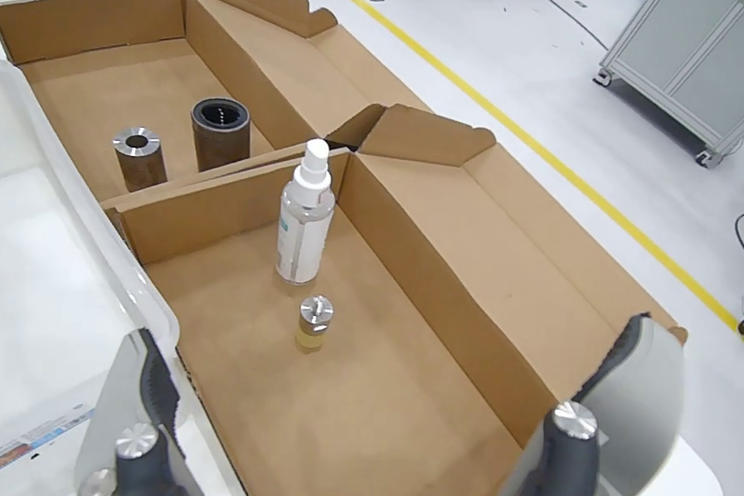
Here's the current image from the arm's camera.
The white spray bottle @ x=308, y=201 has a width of 3.9 centimeters.
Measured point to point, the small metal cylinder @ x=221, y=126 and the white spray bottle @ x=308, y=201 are 13.9 centimeters apart.
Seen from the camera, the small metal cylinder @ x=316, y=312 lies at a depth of 30.6 centimeters.
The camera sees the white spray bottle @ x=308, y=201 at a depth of 29.0 centimeters.
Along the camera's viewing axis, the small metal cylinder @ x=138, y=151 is 34.4 centimeters out.
